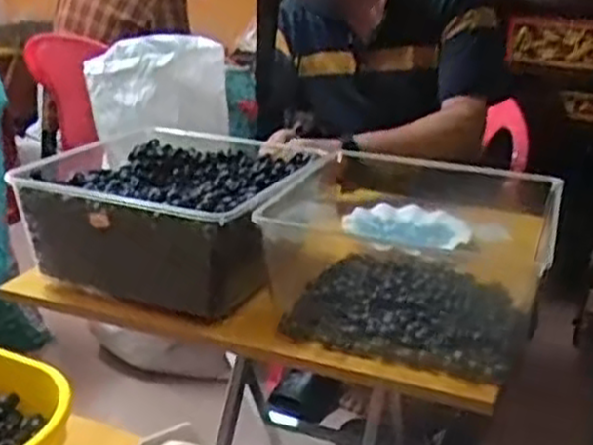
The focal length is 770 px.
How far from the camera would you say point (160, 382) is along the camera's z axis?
1720 mm

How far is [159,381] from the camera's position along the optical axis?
172.0 cm

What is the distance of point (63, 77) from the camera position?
2.040 meters

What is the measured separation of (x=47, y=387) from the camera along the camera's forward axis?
560 millimetres

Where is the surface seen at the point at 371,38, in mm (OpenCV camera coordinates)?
(140, -344, 1436)

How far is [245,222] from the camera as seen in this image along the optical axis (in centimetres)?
78.9

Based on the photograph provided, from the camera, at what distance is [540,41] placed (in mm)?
1705

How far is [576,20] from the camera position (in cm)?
162.2

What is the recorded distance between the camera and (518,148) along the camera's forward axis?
155.3cm

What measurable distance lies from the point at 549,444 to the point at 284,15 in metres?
0.928

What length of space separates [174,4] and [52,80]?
0.382m

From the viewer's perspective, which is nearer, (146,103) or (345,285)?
(345,285)

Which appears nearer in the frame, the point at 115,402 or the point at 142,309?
the point at 142,309

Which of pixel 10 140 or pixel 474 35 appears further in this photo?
pixel 10 140

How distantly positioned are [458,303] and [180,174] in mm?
420

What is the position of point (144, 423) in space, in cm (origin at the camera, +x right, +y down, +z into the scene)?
(-35.2, 46.5, 179.4)

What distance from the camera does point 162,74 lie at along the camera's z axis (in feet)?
4.933

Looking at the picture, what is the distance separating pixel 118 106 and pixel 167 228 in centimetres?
79.3

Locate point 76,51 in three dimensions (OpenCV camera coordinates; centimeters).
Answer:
(-56.9, -44.3, 200.3)

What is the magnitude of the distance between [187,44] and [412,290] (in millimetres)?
951

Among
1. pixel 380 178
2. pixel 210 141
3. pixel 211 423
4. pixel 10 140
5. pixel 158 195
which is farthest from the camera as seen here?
pixel 10 140

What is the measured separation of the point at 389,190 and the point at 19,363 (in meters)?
0.760

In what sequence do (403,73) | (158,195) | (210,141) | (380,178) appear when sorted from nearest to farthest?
1. (158,195)
2. (210,141)
3. (380,178)
4. (403,73)
